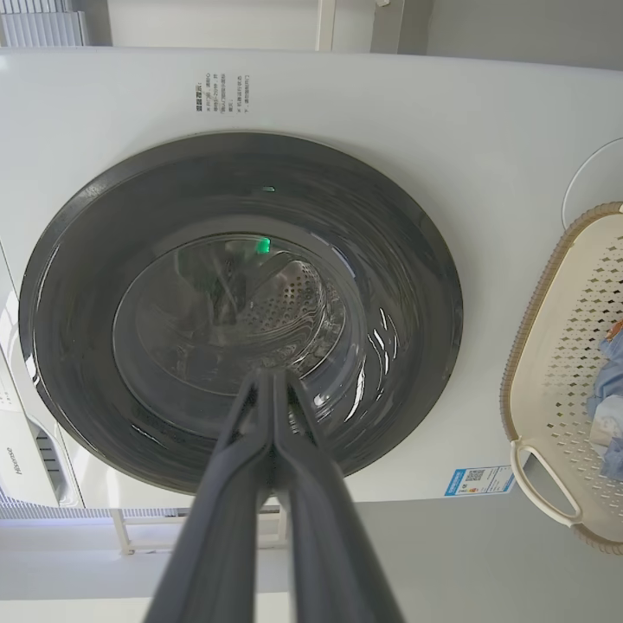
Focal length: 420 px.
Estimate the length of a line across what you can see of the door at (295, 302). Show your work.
Physical size ≈ 44.1 cm
Opposite edges: (19, 335), (459, 283)
Size in the image = √((459 - 19)² + (335 - 283)²) = 443 px
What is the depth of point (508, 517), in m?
0.687
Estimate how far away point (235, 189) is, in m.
0.359
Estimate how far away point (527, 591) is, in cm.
63.3
